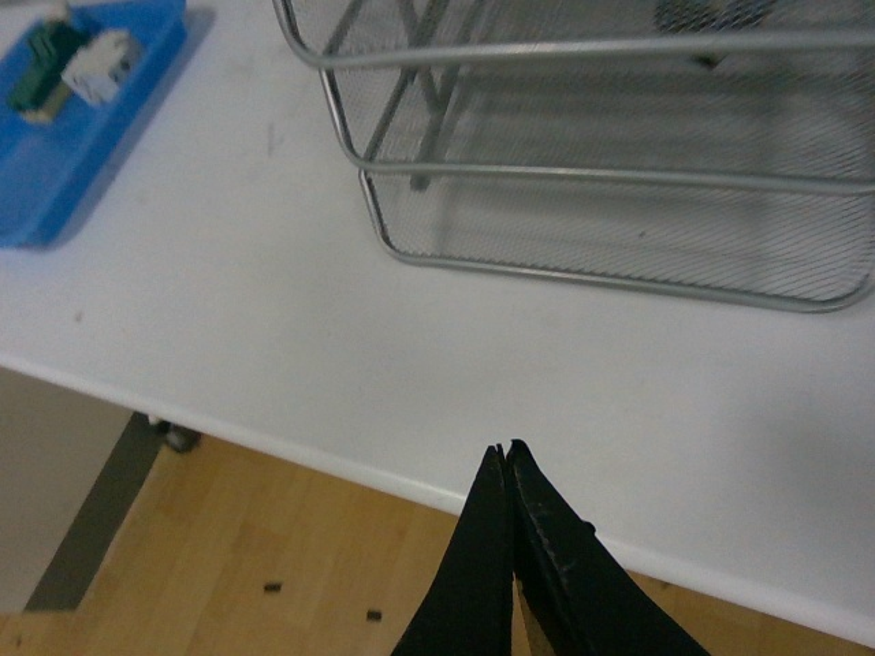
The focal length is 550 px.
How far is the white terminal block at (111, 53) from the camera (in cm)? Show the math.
Real size ≈ 8.3 cm
Opposite edges: (79, 95), (129, 31)
Apparent size = √((129 − 79)² + (95 − 31)²) = 81 px
Distance from the camera = focal length × real size ÷ apparent size = 550 × 8.3 ÷ 81 = 56.4 cm
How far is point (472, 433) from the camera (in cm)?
29.9
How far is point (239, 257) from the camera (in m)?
0.408
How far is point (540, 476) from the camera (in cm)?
8.9
